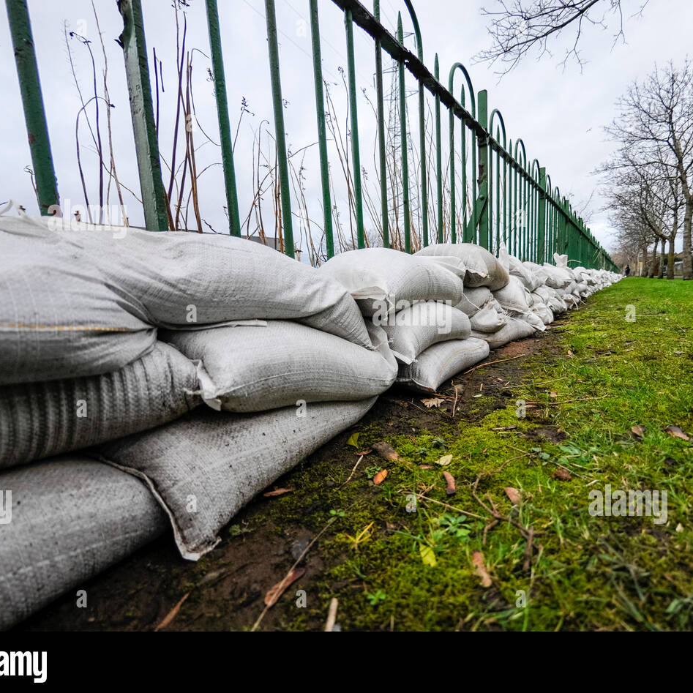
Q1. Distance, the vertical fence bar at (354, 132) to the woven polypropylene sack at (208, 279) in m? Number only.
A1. 0.78

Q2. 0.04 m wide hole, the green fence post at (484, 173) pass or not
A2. Nope

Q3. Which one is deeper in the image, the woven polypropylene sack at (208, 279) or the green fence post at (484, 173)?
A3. green fence post

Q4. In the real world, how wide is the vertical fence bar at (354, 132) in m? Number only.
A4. 0.02

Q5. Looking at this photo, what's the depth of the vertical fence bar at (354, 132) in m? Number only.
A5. 1.22

